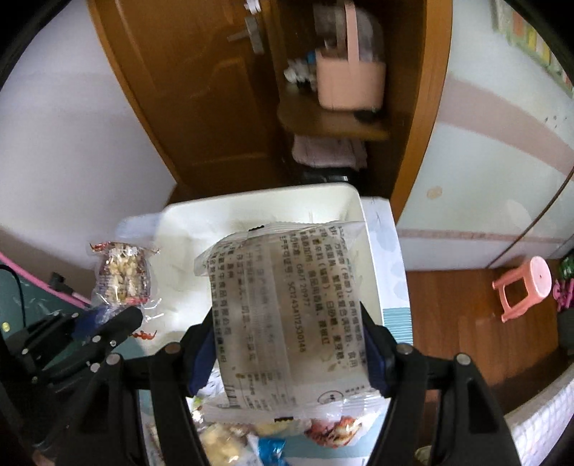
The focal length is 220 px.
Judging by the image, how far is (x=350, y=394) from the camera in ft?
0.257

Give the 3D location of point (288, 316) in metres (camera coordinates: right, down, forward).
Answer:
(0.000, 0.031, 0.094)

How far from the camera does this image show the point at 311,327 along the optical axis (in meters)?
0.091

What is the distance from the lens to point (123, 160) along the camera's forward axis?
0.886 meters

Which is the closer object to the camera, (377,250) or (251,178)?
(377,250)

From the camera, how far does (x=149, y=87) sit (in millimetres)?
755

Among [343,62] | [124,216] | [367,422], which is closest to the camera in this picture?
[367,422]

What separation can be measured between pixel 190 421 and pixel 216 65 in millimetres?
1141

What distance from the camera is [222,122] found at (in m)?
1.003

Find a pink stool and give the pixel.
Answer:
(524,287)

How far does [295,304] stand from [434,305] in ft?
3.533

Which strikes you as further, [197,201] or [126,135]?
[126,135]

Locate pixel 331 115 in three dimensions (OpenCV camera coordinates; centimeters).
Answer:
(11.1, -33.6, 48.1)

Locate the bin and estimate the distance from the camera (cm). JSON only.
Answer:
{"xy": [187, 222], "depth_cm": 35.6}

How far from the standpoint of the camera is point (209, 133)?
3.495 ft

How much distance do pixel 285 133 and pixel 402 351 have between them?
1180 mm

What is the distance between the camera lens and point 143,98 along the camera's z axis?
2.638 feet

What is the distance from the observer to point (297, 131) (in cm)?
46.7

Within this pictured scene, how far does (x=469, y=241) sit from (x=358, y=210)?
2.479 feet
